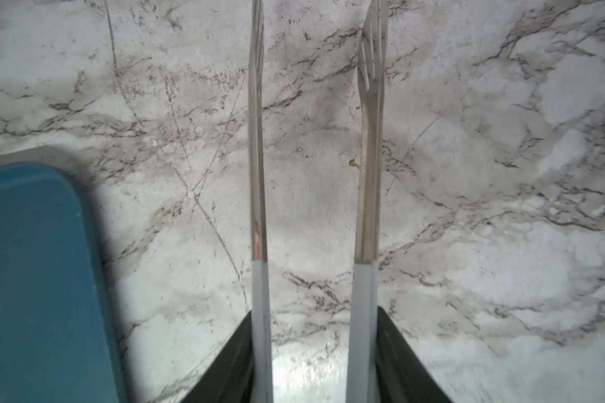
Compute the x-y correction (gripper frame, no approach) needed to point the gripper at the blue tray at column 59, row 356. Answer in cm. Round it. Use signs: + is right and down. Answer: -17, 7
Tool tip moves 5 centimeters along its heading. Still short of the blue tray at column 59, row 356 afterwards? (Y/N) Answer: N
